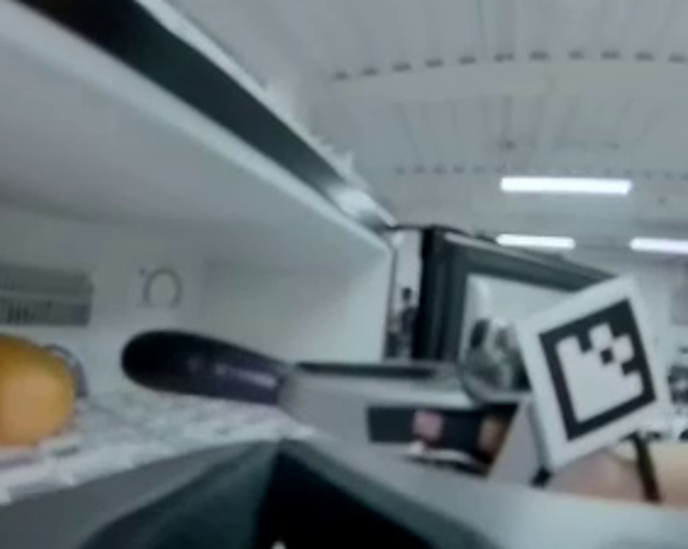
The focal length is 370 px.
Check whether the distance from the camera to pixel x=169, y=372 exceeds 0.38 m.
No.
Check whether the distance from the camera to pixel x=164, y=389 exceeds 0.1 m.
Yes.
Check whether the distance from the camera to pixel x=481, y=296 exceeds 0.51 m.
No.
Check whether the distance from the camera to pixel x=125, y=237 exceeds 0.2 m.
Yes.
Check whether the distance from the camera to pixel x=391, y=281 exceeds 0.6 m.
No.
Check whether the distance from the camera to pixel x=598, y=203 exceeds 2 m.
Yes.
